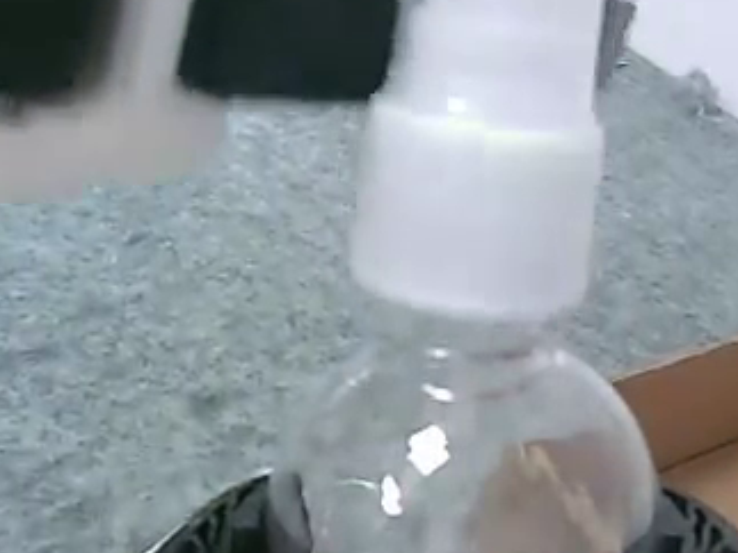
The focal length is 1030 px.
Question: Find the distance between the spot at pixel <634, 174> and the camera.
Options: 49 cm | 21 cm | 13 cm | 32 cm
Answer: 49 cm

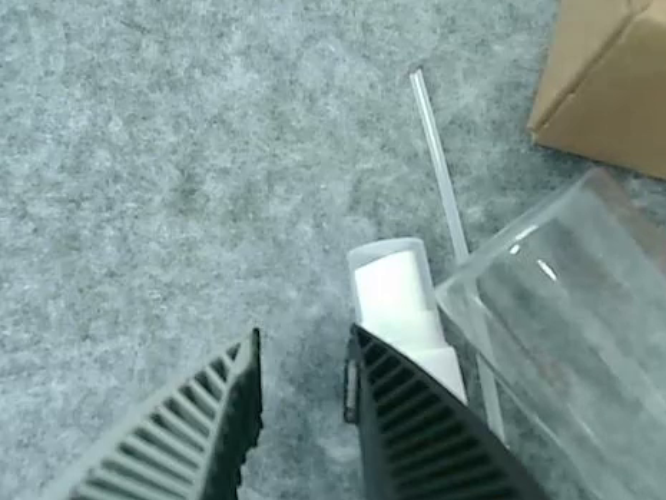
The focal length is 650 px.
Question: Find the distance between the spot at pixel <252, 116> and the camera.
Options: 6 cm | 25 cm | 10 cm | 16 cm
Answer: 16 cm

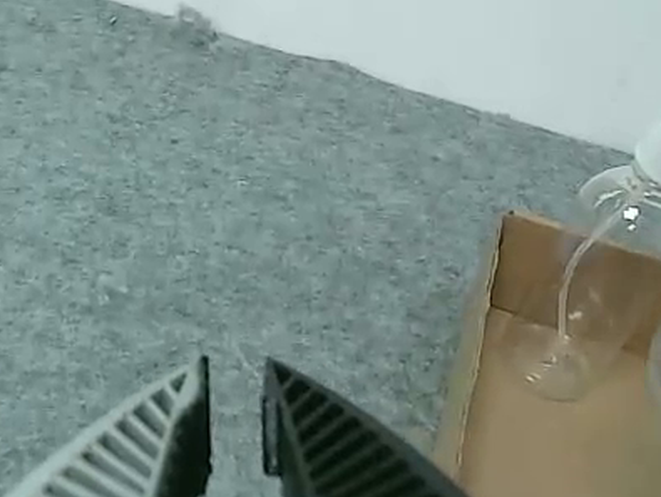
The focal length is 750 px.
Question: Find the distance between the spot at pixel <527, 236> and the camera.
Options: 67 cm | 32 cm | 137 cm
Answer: 32 cm

